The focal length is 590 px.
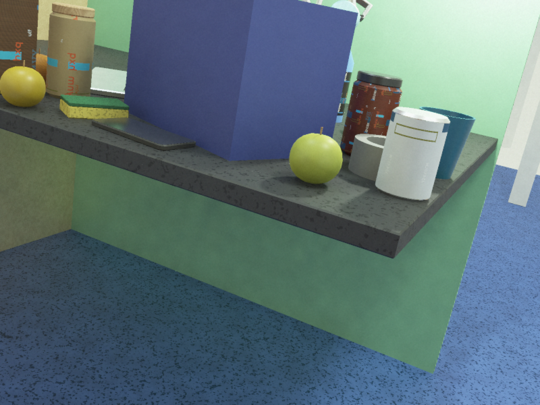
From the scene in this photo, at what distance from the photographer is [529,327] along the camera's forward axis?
2075 millimetres

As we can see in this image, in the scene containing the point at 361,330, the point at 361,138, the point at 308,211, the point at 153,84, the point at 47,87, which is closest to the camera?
the point at 308,211

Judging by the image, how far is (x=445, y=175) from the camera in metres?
0.914

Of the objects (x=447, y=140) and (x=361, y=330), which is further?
(x=361, y=330)

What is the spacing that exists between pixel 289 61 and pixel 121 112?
28.3cm

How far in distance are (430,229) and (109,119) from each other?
1.009m

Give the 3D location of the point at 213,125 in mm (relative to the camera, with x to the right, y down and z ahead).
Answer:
(-78, -106, 814)

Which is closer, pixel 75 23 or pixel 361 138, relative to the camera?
pixel 361 138

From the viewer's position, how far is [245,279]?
6.232ft

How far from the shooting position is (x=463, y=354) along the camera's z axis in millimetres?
1810

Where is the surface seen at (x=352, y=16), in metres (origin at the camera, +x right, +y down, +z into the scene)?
(0.120, -0.272, 0.856)

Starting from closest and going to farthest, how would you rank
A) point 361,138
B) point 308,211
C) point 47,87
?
point 308,211, point 361,138, point 47,87

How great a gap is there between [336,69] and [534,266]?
2.207 metres

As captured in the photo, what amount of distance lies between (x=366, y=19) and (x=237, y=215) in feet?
2.321

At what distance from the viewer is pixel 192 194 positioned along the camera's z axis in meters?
1.926

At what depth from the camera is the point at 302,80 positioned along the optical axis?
0.834 m

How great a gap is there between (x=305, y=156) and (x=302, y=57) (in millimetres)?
173

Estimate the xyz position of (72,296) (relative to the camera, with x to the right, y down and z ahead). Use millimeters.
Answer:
(-586, 280, 1740)

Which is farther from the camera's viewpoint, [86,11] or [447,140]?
[86,11]

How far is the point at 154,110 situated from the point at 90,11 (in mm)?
213

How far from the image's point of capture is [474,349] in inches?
72.87

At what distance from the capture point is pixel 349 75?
1249 mm

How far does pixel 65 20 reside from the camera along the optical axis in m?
0.956
